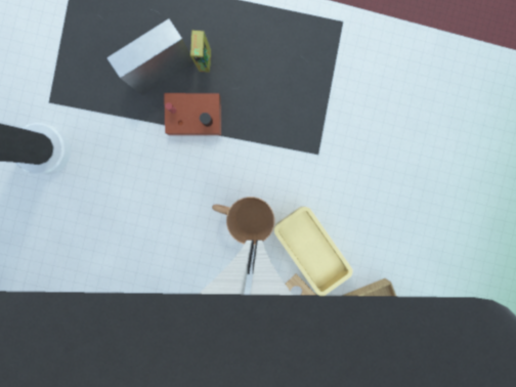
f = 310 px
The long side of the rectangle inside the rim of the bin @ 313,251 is 135 millimeters.
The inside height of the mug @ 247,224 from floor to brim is 88 millimeters.
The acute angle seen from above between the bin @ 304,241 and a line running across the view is 55 degrees.
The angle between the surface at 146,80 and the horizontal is 90 degrees.
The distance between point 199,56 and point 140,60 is 89 millimeters.
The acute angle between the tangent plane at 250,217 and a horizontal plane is 0 degrees.
